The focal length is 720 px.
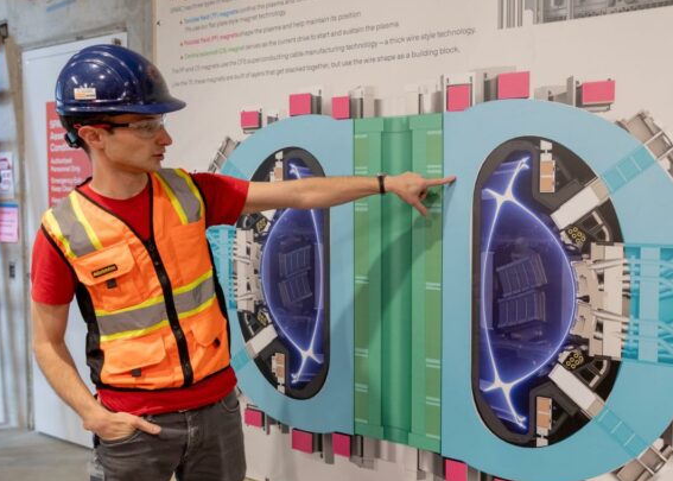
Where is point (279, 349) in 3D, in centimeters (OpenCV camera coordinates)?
(-16, 31, 206)

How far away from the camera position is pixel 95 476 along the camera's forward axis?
1571 millimetres

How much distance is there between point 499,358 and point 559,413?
0.18 metres

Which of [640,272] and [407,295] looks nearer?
[640,272]

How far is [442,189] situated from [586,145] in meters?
0.35

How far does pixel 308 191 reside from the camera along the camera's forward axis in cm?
172

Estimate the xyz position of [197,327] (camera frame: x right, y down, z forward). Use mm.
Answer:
(-308, 192, 1604)

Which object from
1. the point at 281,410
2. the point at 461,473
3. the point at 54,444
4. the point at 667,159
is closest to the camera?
the point at 667,159

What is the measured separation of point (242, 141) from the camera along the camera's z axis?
83.9 inches

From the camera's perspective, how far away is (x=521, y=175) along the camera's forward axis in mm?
1585

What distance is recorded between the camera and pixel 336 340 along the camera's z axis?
194 cm

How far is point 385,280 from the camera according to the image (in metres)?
1.83

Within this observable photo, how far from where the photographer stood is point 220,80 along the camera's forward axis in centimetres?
219

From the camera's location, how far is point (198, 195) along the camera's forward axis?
169cm

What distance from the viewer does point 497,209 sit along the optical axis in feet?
5.34

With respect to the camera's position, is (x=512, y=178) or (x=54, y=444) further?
(x=54, y=444)

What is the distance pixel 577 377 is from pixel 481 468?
13.2 inches

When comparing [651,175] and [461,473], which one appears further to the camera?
[461,473]

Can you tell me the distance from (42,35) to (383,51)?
2327 mm

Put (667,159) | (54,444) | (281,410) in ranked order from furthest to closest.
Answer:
(54,444) → (281,410) → (667,159)

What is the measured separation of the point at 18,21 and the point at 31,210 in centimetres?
93

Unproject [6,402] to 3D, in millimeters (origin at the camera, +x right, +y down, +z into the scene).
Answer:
(-1755, 859, 3867)

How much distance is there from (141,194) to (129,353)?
350mm
